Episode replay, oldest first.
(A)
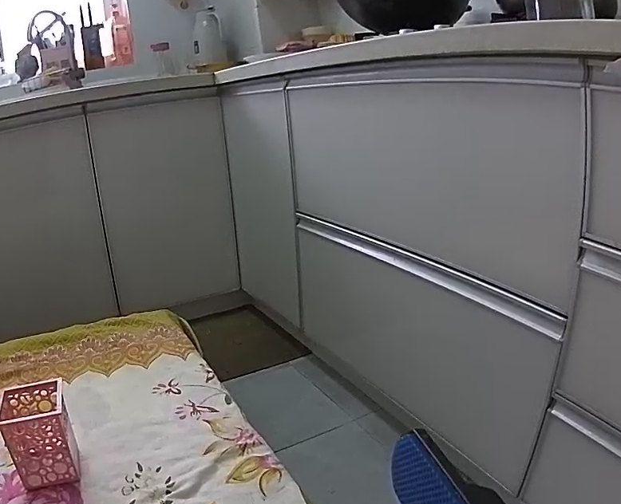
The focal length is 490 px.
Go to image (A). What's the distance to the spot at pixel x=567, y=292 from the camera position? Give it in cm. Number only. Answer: 59.2
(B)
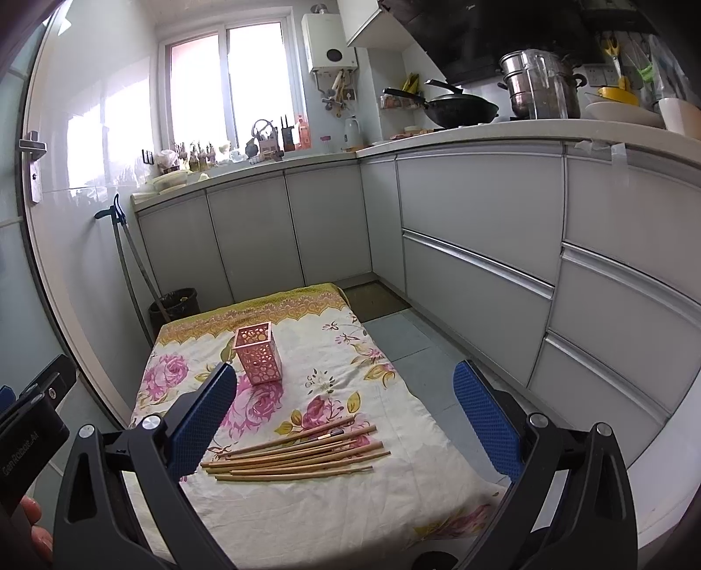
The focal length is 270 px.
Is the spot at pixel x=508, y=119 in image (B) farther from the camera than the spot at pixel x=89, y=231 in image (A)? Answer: no
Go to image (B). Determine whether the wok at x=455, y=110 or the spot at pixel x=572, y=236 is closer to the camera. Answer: spot at pixel x=572, y=236
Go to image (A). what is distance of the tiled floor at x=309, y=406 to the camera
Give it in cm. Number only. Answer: 112.5
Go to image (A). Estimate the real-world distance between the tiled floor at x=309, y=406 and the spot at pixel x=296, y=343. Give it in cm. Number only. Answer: 31.9
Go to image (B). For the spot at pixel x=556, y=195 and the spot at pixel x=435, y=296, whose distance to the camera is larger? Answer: spot at pixel x=435, y=296
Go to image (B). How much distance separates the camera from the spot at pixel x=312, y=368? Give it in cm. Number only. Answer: 54.7
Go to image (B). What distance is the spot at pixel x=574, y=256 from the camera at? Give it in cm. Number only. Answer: 41.6
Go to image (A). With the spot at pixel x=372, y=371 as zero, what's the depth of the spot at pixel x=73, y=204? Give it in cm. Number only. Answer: 20.5
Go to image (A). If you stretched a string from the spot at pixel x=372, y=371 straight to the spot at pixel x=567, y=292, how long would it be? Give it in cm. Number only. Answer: 54.0
